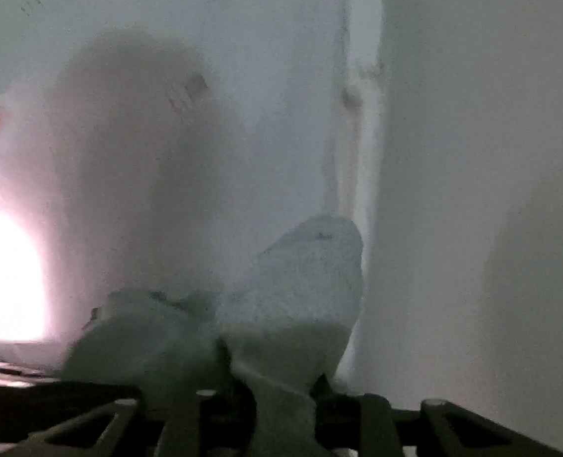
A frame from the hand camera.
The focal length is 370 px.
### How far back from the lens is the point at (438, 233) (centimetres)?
around 29.0 centimetres

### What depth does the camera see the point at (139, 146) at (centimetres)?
around 39.3 centimetres

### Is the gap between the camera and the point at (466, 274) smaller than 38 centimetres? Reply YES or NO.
YES

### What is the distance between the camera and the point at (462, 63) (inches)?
around 9.8 inches

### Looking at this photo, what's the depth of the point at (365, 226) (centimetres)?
around 42.7 centimetres

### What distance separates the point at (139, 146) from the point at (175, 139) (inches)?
around 1.7 inches

